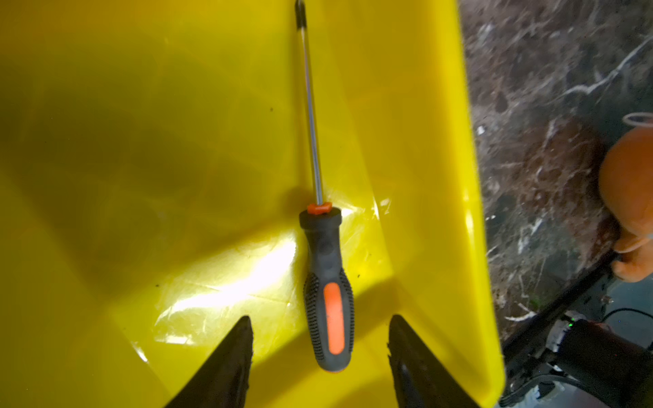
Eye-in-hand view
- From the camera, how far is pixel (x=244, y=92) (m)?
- Approx. 0.117 metres.
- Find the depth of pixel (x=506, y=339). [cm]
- Approx. 25.2 centimetres.
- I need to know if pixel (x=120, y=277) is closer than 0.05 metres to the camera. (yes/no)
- No.
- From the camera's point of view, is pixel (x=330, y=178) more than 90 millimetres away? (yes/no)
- Yes.
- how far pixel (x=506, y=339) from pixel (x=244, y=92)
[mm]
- Approx. 341 millimetres.
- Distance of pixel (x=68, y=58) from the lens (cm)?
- Approx. 9.2 centimetres.
